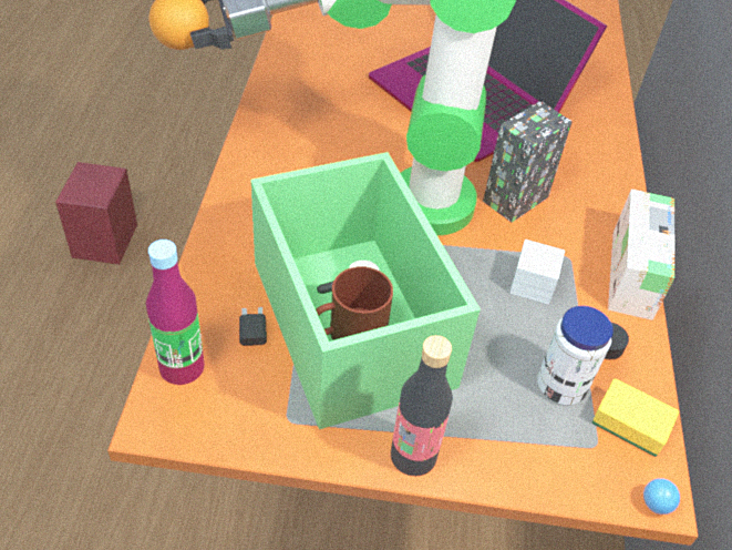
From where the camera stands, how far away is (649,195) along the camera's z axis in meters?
1.267

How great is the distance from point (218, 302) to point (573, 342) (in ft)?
1.643

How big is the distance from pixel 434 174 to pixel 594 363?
0.383 metres

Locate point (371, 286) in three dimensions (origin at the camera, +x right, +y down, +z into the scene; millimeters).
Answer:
(8, 16, 1157)

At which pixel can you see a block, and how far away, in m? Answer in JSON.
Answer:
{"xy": [537, 272], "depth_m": 1.196}

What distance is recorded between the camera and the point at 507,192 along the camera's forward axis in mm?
1316

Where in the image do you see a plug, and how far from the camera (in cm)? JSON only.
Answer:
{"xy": [253, 328], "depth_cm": 114.5}

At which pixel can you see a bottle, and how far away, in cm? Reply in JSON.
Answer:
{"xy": [173, 318], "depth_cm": 99.9}

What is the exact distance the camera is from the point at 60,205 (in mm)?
2243

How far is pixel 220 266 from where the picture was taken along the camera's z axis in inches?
48.96

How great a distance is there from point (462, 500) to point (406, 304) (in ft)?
1.011

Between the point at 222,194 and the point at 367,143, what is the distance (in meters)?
0.277

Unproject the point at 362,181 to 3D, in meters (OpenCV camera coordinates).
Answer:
(-0.005, -0.134, 1.188)

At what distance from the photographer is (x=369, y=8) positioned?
1.166m

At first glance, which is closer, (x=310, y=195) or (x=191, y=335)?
(x=191, y=335)

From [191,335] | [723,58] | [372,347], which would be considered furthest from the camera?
[723,58]

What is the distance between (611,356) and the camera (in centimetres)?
117.1

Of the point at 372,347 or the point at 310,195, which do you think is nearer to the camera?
the point at 372,347

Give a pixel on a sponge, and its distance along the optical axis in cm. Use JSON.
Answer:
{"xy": [636, 417], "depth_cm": 107.2}

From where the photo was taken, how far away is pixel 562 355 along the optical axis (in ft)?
3.451

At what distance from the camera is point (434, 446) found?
3.255 ft
